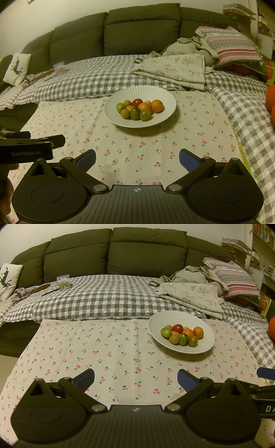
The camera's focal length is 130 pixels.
### Which of these is closer to the viewer: the green sofa @ (x=146, y=253) or the white ribbed plate @ (x=154, y=325)?
A. the green sofa
B. the white ribbed plate
B. the white ribbed plate

### How far does the camera sit from the surface at (x=96, y=244)?
A. 44.5 cm
B. 26.9 cm
C. 73.6 cm
D. 16.2 cm
C. 73.6 cm

### How big is the depth gap between the checked blanket @ (x=103, y=299) and the cherry-print cloth @ (x=103, y=353)?
A. 12.3 cm
B. 23.5 cm
C. 6.4 cm
A. 12.3 cm

